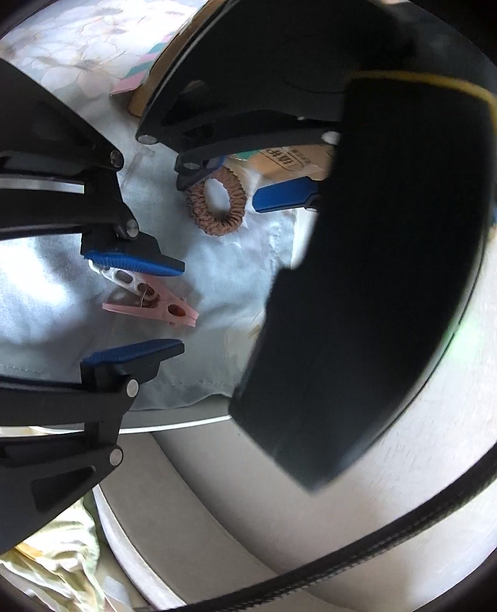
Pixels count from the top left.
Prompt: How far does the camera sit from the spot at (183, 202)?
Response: 0.164 meters

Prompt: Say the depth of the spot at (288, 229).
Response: 0.204 meters

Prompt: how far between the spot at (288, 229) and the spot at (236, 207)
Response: 0.056 meters

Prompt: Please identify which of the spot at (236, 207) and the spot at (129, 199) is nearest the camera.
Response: the spot at (129, 199)

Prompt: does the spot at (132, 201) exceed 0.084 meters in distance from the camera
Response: yes

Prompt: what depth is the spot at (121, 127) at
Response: 0.121 meters

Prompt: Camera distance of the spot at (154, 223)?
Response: 0.154 meters

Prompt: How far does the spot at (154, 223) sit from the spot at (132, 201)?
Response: 0.024 meters

